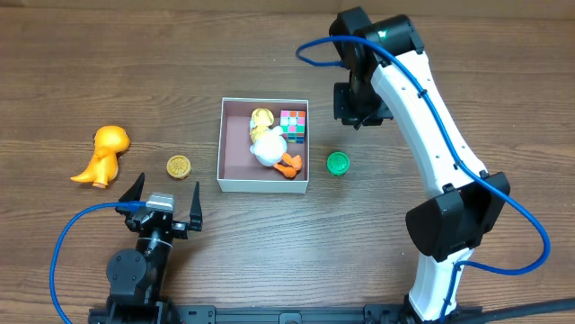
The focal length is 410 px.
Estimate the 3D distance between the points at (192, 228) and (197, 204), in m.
0.06
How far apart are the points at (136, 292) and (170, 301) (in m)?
0.14
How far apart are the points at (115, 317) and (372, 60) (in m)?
0.53
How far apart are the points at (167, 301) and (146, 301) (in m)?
0.09
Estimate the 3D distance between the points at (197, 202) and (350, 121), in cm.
30.1
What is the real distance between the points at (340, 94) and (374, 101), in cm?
7.7
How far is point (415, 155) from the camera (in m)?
0.52
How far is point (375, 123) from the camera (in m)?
0.71
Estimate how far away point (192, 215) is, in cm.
70.0
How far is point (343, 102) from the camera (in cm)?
69.9
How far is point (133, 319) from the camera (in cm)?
62.3
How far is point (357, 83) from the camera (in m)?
0.61
